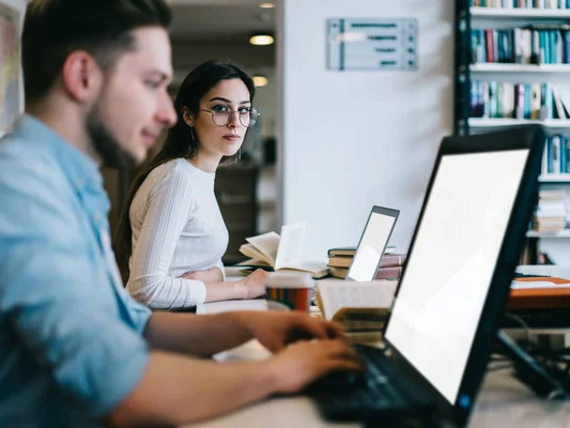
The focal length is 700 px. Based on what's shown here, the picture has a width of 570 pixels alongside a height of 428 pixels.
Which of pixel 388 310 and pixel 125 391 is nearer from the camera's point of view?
pixel 125 391

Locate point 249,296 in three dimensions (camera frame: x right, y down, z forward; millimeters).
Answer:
(-97, 227, 1917)

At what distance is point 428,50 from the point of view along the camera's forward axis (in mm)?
4836

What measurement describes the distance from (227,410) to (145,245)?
42.7 inches

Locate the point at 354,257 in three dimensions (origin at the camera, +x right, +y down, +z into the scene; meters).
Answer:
(0.21, 0.13, 2.16)

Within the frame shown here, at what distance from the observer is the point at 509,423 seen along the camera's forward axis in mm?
892

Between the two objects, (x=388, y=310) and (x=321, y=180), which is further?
(x=321, y=180)

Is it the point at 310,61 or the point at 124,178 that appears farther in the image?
the point at 124,178

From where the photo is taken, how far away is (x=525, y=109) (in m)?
4.64

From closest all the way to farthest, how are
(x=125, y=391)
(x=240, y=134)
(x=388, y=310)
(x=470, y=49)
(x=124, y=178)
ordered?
(x=125, y=391) → (x=388, y=310) → (x=240, y=134) → (x=470, y=49) → (x=124, y=178)

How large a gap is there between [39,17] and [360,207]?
395 centimetres

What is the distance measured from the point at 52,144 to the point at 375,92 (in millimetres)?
4037

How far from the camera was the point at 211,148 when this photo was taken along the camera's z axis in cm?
232

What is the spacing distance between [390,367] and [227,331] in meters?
0.29

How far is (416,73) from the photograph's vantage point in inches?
190

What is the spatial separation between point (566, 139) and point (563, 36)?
2.24 ft

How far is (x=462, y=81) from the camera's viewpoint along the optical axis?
468 centimetres

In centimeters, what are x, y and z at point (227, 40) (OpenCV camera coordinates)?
(-75, -226, 909)

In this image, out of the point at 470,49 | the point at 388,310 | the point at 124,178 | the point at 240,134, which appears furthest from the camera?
the point at 124,178

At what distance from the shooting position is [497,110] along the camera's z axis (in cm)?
463

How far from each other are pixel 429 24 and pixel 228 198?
13.1ft

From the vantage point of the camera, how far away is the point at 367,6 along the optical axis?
15.7 feet

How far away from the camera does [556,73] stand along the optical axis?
4775mm
